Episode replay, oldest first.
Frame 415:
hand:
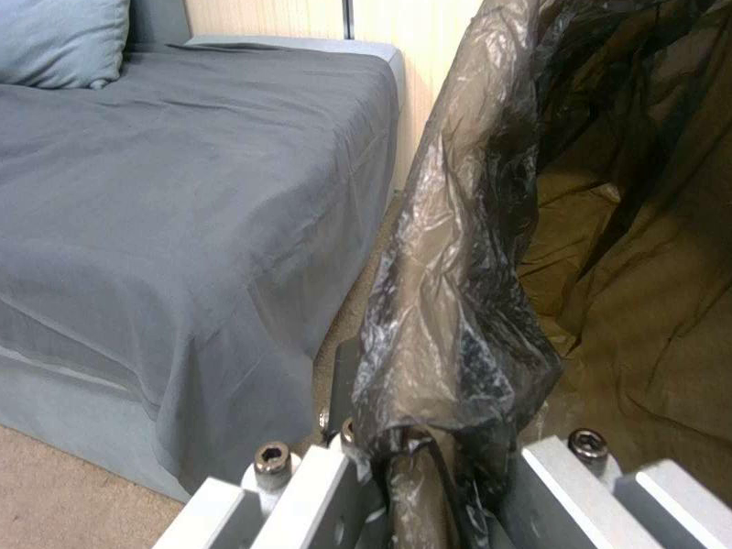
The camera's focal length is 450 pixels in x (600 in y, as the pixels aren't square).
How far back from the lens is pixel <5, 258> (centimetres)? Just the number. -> 44.6
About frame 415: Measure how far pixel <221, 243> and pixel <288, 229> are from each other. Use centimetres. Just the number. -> 9.1
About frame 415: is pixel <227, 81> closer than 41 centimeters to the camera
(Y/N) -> N
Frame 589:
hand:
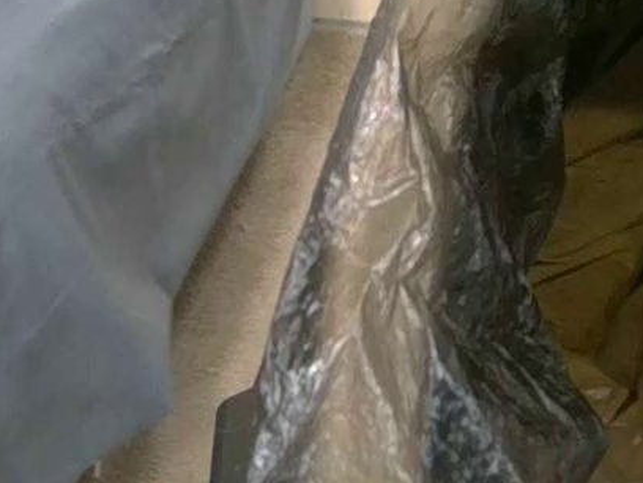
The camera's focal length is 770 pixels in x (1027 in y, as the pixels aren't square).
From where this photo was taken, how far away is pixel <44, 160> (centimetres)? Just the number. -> 41.7
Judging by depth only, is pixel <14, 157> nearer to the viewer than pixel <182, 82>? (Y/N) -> Y
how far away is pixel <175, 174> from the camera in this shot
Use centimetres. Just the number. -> 56.8
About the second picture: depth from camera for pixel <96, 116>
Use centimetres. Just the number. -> 46.4
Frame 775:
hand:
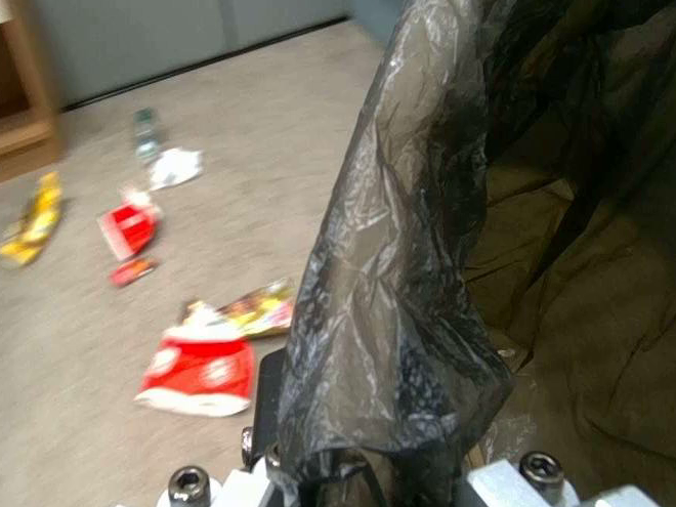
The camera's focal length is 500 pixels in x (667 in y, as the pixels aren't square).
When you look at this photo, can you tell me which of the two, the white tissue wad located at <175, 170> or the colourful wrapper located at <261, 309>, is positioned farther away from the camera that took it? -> white tissue wad
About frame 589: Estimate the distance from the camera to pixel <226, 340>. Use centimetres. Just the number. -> 70.6
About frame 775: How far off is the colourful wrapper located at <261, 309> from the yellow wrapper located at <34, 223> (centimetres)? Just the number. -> 48.2
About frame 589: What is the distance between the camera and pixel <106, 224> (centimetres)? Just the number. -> 46.5
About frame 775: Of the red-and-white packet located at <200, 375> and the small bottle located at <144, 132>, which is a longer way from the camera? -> small bottle
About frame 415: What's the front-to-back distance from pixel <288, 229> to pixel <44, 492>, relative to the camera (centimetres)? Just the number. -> 9.1
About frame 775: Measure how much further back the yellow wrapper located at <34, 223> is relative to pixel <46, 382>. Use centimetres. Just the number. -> 23.9
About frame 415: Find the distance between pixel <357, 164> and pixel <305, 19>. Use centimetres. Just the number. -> 45.9
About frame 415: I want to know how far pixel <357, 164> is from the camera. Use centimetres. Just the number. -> 71.3
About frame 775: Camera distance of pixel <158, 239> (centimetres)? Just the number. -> 88.8
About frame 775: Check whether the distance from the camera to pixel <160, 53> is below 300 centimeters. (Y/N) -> Y
